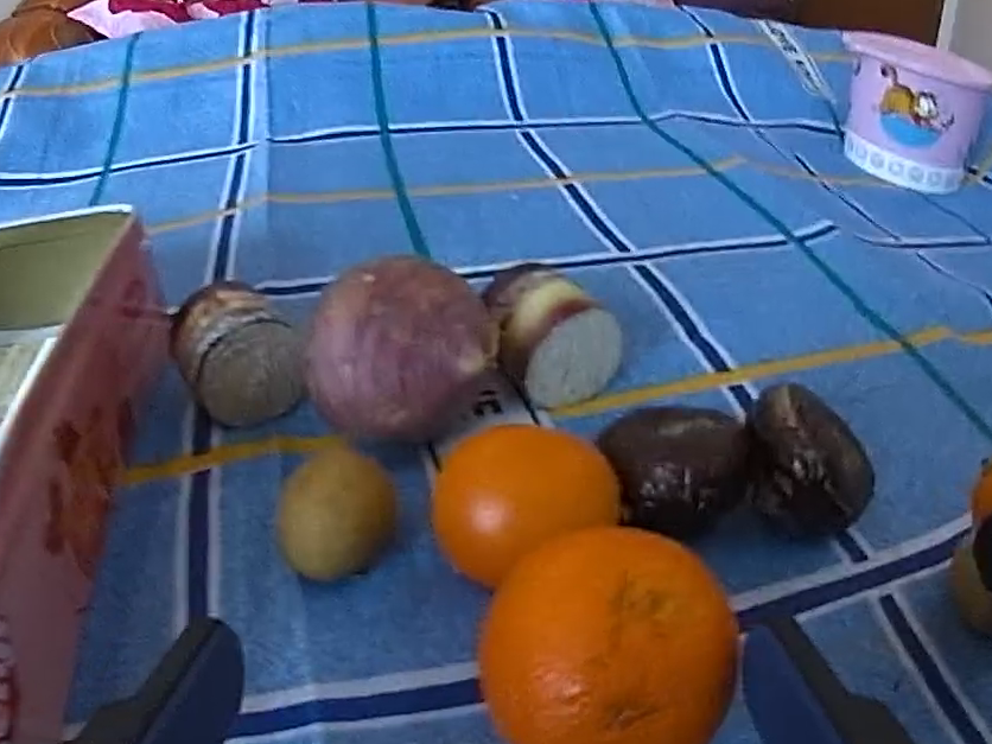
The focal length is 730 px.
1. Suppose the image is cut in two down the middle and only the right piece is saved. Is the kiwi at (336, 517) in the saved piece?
No.
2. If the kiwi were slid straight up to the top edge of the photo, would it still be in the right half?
No.
